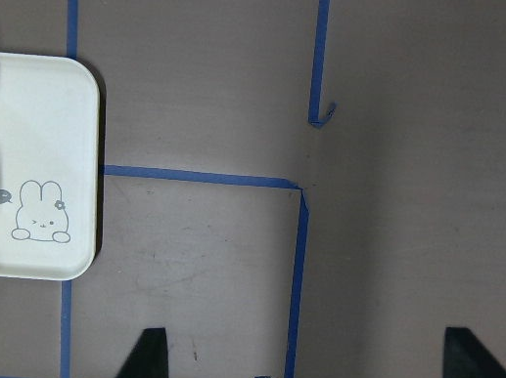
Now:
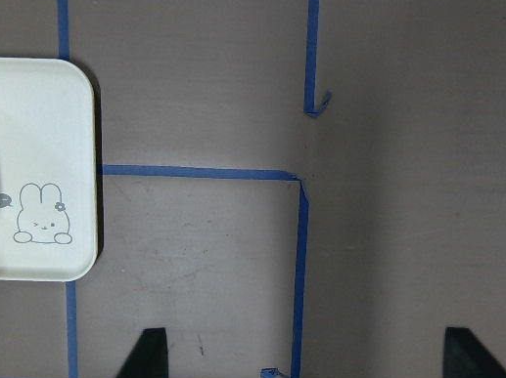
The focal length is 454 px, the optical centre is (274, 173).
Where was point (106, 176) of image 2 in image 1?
[107, 176]
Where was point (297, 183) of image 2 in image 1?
[297, 191]
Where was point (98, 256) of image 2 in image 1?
[95, 256]
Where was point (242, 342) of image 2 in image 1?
[236, 348]
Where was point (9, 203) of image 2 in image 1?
[8, 199]
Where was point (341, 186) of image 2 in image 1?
[342, 196]
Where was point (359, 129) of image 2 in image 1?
[362, 141]
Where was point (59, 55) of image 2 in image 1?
[66, 53]
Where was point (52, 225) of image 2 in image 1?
[51, 223]
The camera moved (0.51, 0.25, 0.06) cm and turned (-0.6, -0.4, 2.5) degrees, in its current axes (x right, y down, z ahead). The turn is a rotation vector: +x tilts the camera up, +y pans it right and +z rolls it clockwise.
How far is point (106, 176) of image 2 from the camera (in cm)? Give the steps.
Same point in image 1: (107, 176)
Lens distortion: small
Without the rotation = (107, 176) rotated by (0.6, 0.4, -2.5) degrees = (111, 178)
Parallax in x = 111 - 106 = 5 px, too small to triangulate
Estimated depth ~ 45.8 cm
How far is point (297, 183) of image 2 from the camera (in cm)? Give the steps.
Same point in image 1: (297, 191)
Lens distortion: small
Without the rotation = (297, 191) rotated by (0.6, 0.4, -2.5) degrees = (301, 185)
Parallax in x = 301 - 297 = 4 px, too small to triangulate
Estimated depth ~ 46.3 cm
